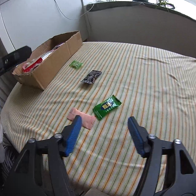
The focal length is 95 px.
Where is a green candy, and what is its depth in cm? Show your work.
Position in the image: (106, 107)
Endpoints: (94, 115), (117, 98)
Size in pixels = √((117 - 94)² + (115 - 98)²) = 29 px
Real size ≈ 4.9 cm
Distance from the camera = focal length × real size / size in pixels = 95 × 4.9 / 29 = 16.1 cm
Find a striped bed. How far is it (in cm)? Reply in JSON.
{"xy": [149, 88], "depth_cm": 17.9}
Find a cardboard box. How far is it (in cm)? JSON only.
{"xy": [54, 62], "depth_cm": 22.2}
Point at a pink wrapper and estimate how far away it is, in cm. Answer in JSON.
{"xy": [86, 119], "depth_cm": 15.2}
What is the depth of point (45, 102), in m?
0.186
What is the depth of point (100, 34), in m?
0.701
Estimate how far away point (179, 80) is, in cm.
18.1
